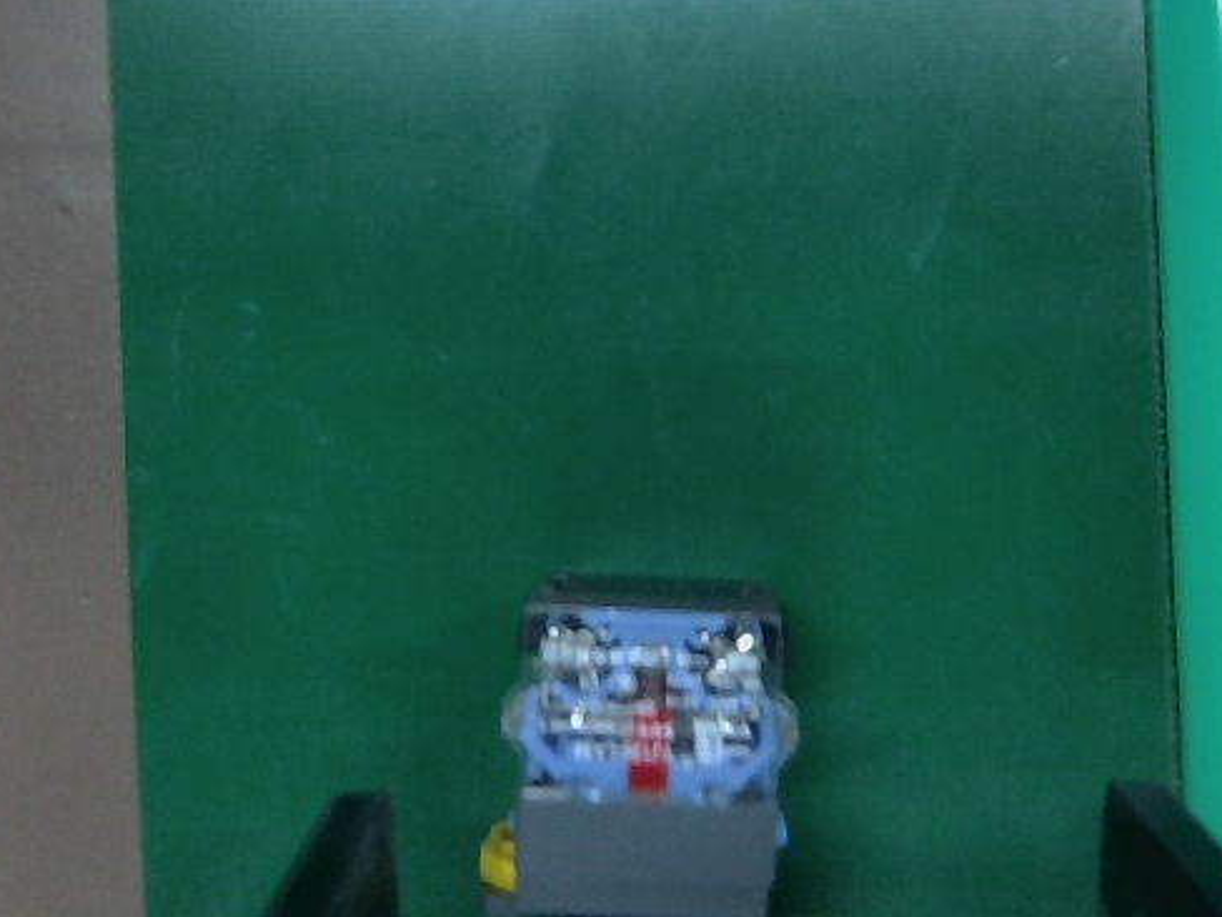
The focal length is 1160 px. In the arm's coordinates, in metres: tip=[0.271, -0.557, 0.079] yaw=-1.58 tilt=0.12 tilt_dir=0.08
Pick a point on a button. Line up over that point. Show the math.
Button: at (639, 760)
Going straight down, the gripper lands at: (744, 823)
Error right in the picture ≈ -0.013 m
Error up in the picture ≈ 0.014 m
Picture right, in the arm's axes = (cos(yaw), sin(yaw)) = (cos(-1.58), sin(-1.58)) = (-0.009, -1.000)
Picture up, in the arm's axes = (-sin(yaw), cos(yaw)) = (1.000, -0.009)
Move = error right × picture right + error up × picture up = -0.013 × (-0.009, -1.000) + 0.014 × (1.000, -0.009) = (0.014, 0.013) m
New position = tip + move = (0.271, -0.557) + (0.014, 0.013) = (0.285, -0.544) m
Distance to move = √(0.014² + 0.013²) = 0.019 m
Lined up before the move (within 0.02 m)? 0.019 < 0.02, so yes
